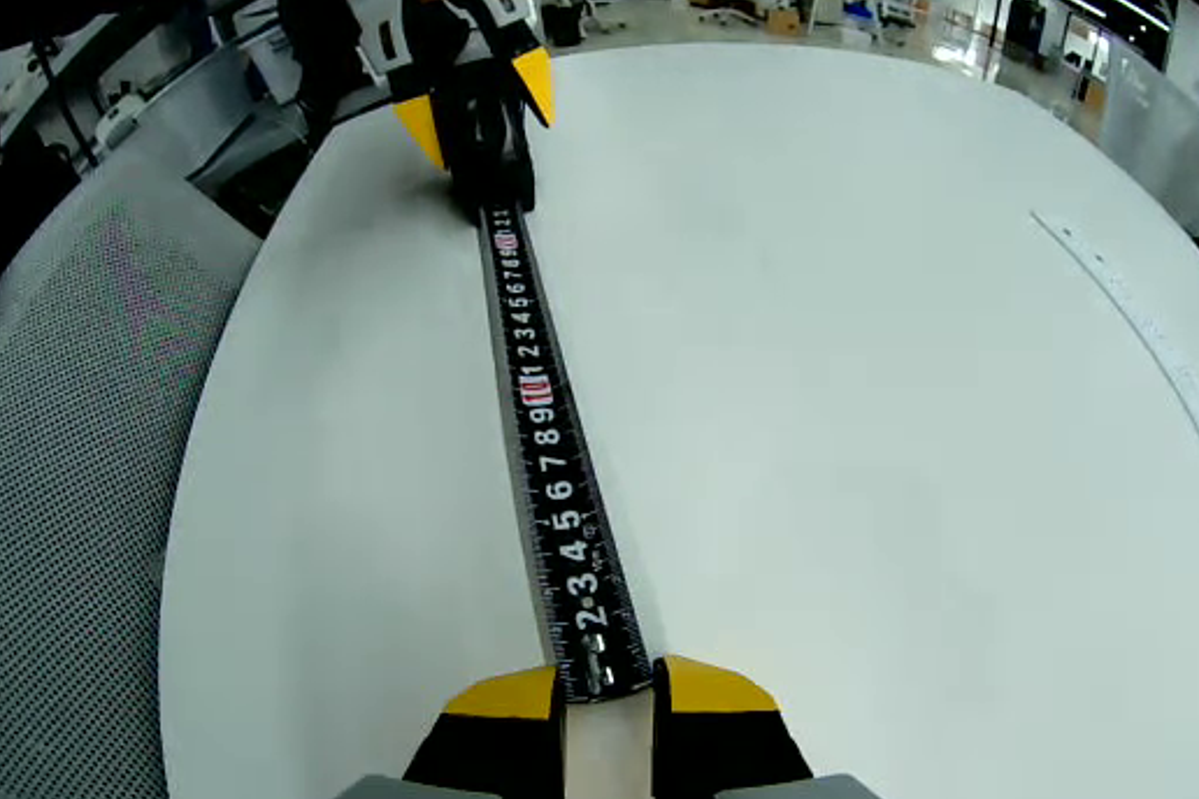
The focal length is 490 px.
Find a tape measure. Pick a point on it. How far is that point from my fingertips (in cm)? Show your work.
Where the fingertips would meet: pixel (627, 647), depth ≈ 12.5 cm
Tape measure: pixel (602, 665), depth ≈ 11.4 cm
Forward = object depth - fingertip depth = 11.4 - 12.5 = -1.1 cm
Right of the fingertips ≈ -0.6 cm
Down from the fingertips ≈ 0.0 cm
Distance = √(forward² + right² + down²) = √((-1.1)² + (-0.6)² + 0.0²) = 1.3 cm
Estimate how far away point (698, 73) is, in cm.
35.5
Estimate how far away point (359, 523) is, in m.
0.156
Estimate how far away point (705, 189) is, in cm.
24.0
